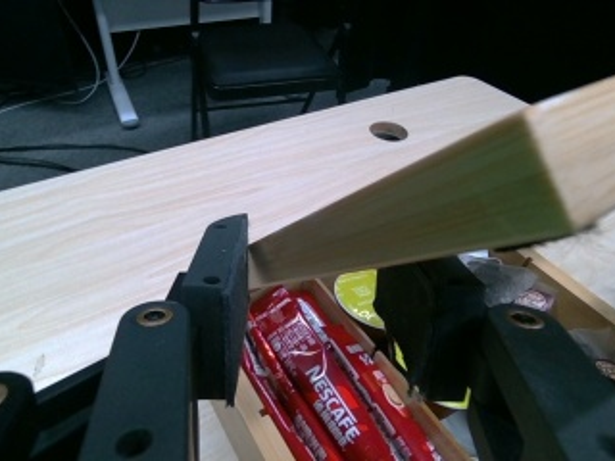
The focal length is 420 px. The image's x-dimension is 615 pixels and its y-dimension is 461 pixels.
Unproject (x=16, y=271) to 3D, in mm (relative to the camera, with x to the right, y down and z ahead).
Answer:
(-242, 34, 330)

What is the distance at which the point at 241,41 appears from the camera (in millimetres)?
1292

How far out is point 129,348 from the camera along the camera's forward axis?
6.1cm

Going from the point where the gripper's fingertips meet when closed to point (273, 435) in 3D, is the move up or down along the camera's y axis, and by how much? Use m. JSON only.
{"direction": "down", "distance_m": 0.087}

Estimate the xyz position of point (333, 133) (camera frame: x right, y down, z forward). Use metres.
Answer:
(0.032, -0.124, 0.536)

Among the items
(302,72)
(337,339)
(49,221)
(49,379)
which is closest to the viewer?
(337,339)

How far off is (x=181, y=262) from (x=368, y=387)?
207 millimetres

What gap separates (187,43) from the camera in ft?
7.415

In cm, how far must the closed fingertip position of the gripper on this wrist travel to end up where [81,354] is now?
24.9

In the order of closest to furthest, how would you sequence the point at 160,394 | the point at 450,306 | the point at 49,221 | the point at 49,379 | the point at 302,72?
the point at 160,394 < the point at 450,306 < the point at 49,379 < the point at 49,221 < the point at 302,72

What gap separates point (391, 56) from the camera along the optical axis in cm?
168.4

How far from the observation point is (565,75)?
105.2 cm

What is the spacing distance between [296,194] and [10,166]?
1.429 meters

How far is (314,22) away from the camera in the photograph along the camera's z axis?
2.174 m

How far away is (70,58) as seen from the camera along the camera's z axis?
1550 millimetres

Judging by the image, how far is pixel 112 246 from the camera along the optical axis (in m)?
0.360

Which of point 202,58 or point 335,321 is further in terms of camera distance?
point 202,58

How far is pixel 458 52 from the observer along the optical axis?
53.52 inches

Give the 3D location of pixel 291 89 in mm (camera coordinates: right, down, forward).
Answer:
(-49, -404, 1192)

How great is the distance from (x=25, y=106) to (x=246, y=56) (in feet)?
3.752

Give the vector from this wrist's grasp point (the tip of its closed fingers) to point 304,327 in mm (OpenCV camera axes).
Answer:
(-4, 45, 114)

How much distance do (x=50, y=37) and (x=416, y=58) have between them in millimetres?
1362

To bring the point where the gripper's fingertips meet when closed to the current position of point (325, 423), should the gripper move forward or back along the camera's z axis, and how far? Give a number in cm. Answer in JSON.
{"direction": "forward", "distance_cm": 8.4}

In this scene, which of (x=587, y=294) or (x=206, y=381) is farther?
(x=587, y=294)

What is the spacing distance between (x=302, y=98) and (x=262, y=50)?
61.8 cm

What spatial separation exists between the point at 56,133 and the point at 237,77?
0.920 m
